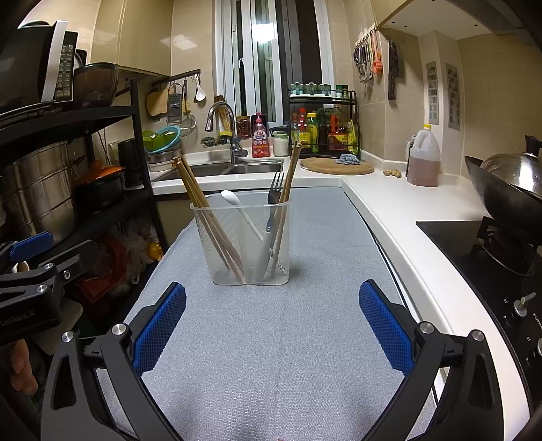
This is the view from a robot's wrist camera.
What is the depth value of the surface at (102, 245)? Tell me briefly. 62.6 cm or so.
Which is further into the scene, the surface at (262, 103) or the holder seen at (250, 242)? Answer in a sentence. The surface at (262, 103) sits farther back.
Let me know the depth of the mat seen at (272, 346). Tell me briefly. 25.3 cm, roughly.
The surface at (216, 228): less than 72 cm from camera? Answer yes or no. Yes
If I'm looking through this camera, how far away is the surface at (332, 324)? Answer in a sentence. Its depth is about 27.6 cm.
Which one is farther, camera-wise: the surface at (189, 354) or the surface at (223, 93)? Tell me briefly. Probably the surface at (223, 93).
